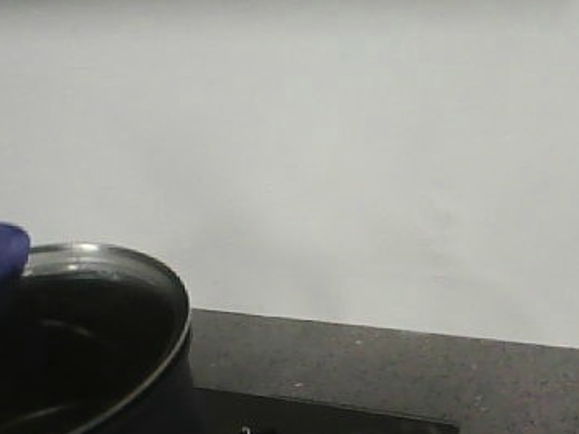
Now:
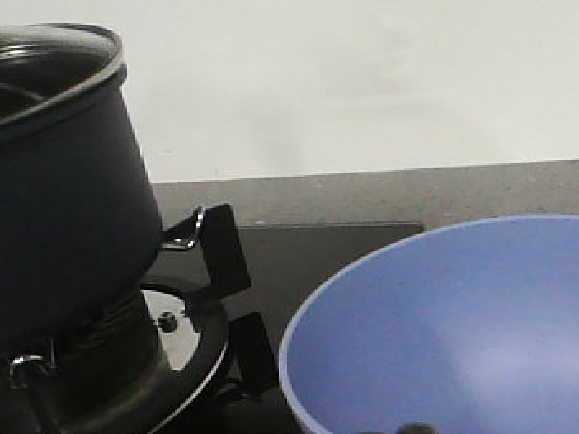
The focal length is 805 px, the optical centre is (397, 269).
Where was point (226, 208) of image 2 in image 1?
[271, 433]
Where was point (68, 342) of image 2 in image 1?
out of view
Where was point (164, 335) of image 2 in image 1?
out of view
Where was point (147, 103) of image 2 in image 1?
[197, 240]
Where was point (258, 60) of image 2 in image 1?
[311, 215]
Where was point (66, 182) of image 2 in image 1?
out of view
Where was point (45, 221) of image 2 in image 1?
out of view
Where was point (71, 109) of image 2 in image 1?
[138, 406]
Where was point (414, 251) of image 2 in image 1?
out of view
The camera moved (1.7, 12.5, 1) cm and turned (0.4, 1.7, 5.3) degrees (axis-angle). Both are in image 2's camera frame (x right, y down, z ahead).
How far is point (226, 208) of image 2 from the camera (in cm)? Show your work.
In image 1: (271, 433)
Lens distortion: small
With the camera's turn undone = (271, 433) rotated by (-0.4, -1.7, -5.3) degrees = (262, 452)
Shift in y = 452 − 208 = 244 px
Pixels from centre = 452 − 269 = 183 px
Depth = (focal length × move down − pixels from centre × move ahead) / shift = (805 × 12.5 − 183 × 1) / 244 = (10062.5 − 183) / 244 = 9879.5 / 244 = 40.5 cm
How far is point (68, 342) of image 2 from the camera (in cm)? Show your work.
In image 1: out of view, so can't triangulate
Depth by eye ≈ 33.8 cm
